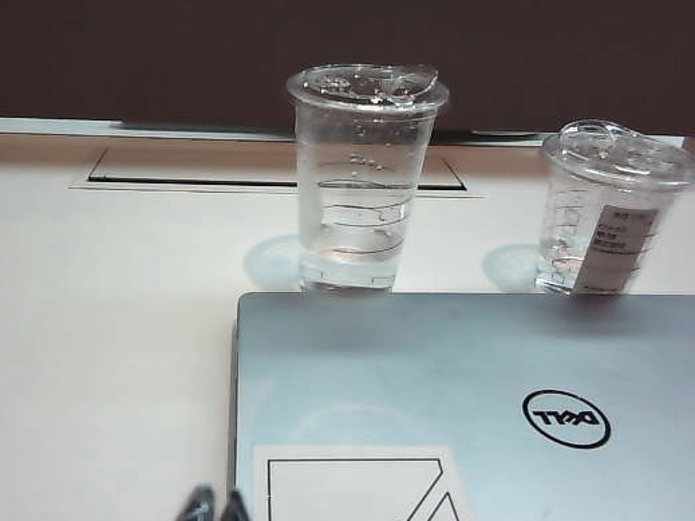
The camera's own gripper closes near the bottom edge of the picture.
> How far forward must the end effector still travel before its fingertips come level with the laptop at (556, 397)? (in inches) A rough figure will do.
7
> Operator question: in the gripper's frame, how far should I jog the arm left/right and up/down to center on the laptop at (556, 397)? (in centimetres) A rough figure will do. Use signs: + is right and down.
(15, 13)
